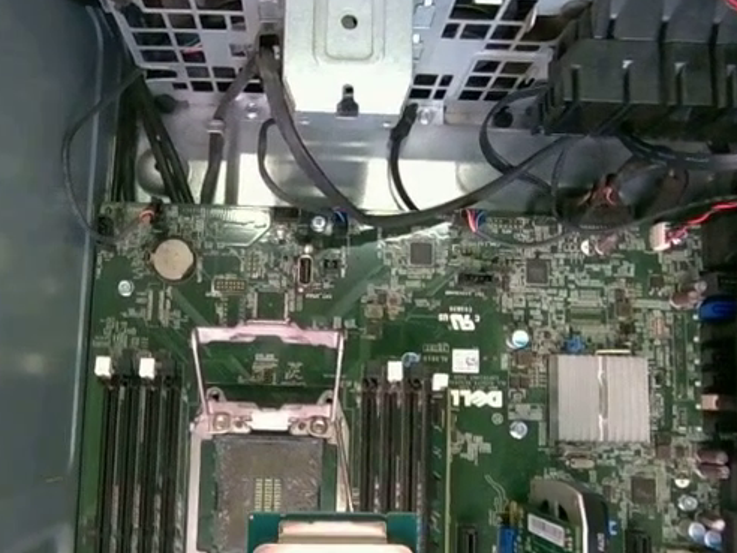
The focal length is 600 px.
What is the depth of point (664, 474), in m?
0.287
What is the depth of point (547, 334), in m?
0.294
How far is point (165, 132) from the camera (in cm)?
31.0
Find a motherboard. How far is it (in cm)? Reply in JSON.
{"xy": [502, 391], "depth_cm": 29.1}
